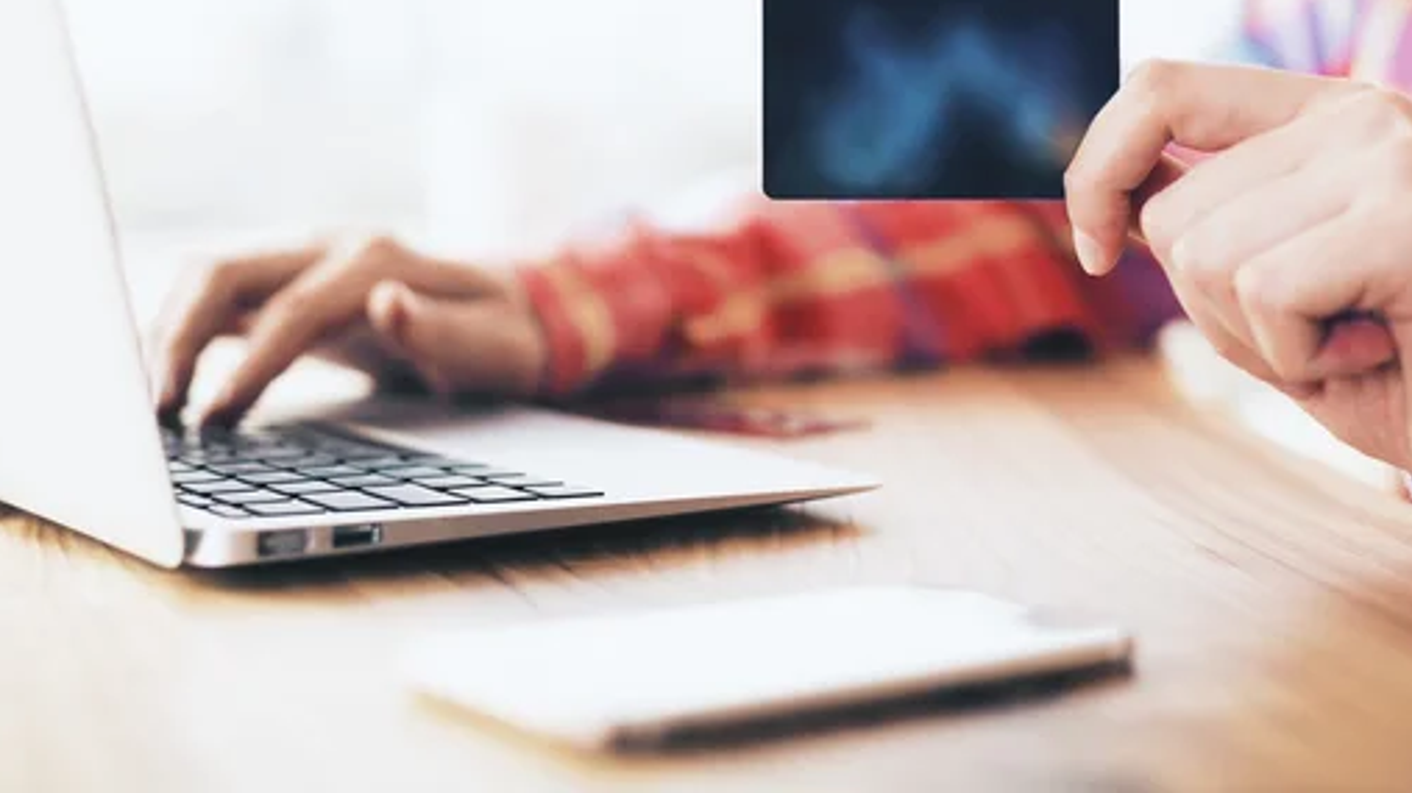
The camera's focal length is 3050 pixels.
Comparing the spot at column 399, row 307 with the spot at column 54, row 257, the object at greater depth is the spot at column 399, row 307.
Comparing the spot at column 388, row 377 with the spot at column 137, row 482, the object at greater depth is the spot at column 388, row 377.
The depth of the black business card is 731 millimeters.
